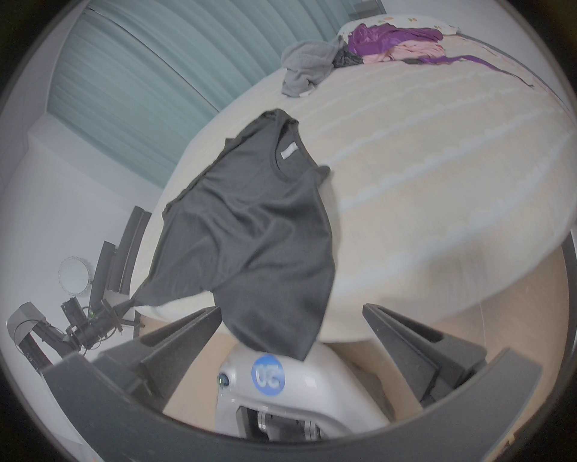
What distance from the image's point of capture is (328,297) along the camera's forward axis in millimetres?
135

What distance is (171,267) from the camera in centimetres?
32.6

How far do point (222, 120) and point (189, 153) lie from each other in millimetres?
349

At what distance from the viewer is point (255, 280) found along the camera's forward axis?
180 mm

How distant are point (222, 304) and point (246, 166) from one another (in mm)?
259

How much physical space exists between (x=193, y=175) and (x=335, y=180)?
22.04 inches

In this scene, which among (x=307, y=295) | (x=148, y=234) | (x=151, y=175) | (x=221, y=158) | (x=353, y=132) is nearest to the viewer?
(x=307, y=295)

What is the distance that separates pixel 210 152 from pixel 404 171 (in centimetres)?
63.7

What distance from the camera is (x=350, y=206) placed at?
15.6 centimetres

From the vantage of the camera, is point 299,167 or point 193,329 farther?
point 299,167

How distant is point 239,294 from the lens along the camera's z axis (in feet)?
0.603

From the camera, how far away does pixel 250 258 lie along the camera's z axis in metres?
0.187

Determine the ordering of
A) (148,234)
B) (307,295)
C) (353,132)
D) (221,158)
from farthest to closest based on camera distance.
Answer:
1. (148,234)
2. (221,158)
3. (353,132)
4. (307,295)

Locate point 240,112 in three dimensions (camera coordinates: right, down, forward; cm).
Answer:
(-21.1, -53.2, 57.8)

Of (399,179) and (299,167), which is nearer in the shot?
(399,179)

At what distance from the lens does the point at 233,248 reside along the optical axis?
8.40 inches

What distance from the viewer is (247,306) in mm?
171

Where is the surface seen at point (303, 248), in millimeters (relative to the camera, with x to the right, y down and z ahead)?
(16, 17, 158)

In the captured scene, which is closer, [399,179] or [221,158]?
[399,179]

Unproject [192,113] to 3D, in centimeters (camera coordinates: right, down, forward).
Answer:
(-99.7, -122.4, 121.7)

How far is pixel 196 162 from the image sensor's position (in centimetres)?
59.2

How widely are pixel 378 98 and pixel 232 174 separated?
327mm

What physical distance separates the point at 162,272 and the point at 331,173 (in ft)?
1.571
